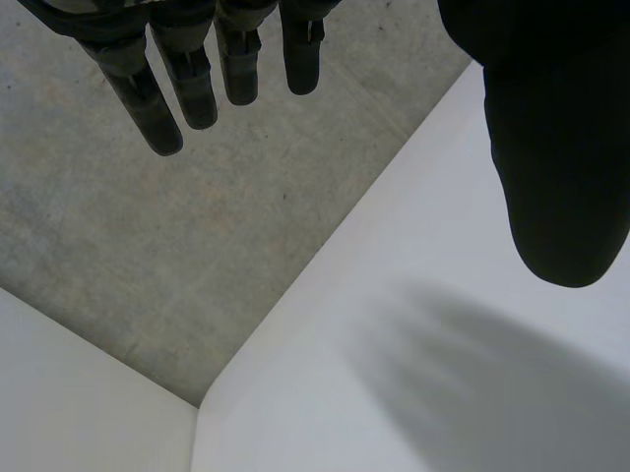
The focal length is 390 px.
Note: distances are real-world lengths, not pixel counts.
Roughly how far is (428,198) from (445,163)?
2.27 inches

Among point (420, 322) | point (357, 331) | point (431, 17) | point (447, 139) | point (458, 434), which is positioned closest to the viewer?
point (458, 434)

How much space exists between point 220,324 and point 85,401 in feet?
0.702

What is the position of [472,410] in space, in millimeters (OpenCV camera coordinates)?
(86, 93, 209)

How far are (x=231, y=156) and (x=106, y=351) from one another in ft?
1.170

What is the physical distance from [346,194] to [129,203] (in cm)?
33.5

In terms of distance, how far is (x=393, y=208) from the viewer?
501mm

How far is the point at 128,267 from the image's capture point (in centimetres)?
58.3

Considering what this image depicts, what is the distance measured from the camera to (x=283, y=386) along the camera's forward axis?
41.5 centimetres

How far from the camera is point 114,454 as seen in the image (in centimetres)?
42.1

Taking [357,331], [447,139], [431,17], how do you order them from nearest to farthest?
[357,331] → [447,139] → [431,17]

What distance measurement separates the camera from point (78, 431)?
416 mm

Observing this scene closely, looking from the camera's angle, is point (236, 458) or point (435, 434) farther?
point (236, 458)

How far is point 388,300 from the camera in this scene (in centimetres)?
36.2

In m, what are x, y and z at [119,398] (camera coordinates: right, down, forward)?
(-0.260, 0.211, 0.507)

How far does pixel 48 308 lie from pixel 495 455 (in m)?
0.615

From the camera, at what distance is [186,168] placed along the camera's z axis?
582 millimetres

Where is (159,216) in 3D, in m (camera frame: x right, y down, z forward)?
(-0.236, -0.034, 0.583)

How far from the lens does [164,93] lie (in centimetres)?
56.0

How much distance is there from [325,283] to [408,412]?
27.8 centimetres

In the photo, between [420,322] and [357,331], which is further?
[357,331]

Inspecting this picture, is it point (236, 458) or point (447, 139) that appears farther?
point (447, 139)

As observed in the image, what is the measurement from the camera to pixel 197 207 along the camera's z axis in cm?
59.3
